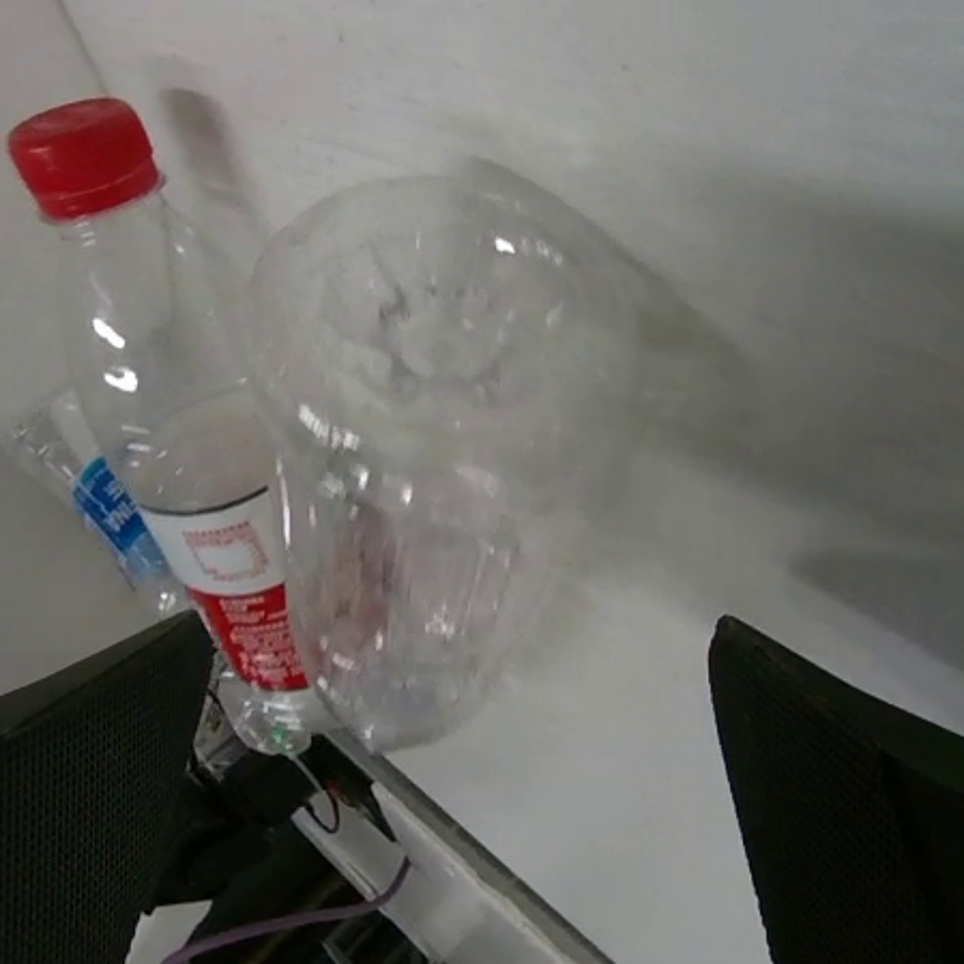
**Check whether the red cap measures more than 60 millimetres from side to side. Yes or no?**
no

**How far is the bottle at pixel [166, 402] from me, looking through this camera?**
The depth is 240 millimetres.

